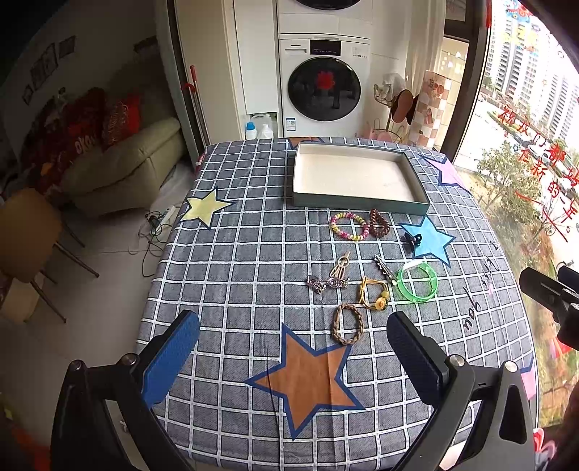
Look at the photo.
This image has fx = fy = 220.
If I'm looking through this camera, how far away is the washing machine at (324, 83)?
Roughly 46.1 in.
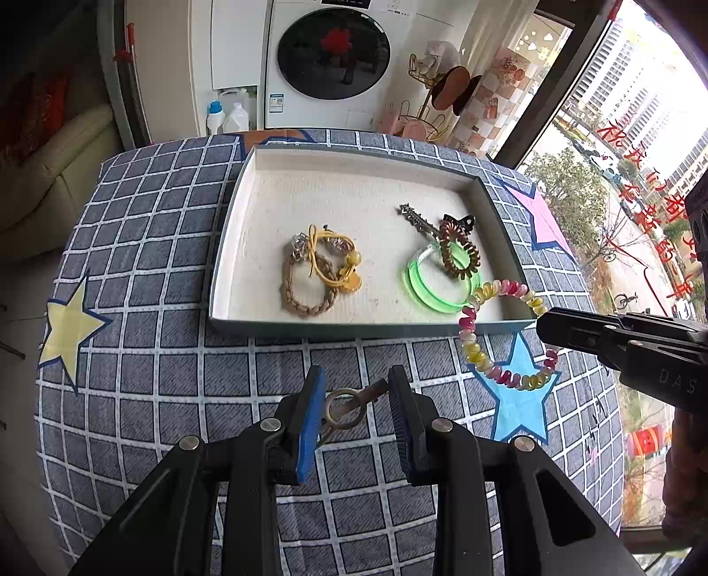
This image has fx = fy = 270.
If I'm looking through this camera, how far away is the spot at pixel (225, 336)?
Roughly 7.9 in.
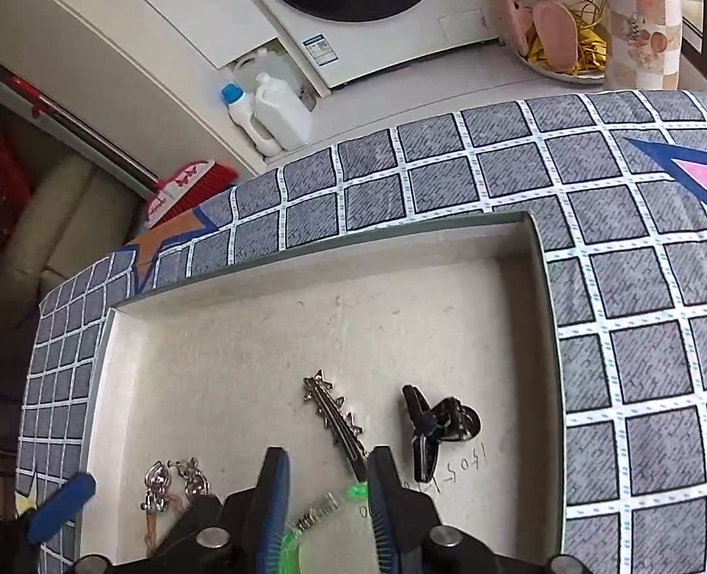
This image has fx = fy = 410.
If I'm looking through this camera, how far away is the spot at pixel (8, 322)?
Roughly 38.6 in.
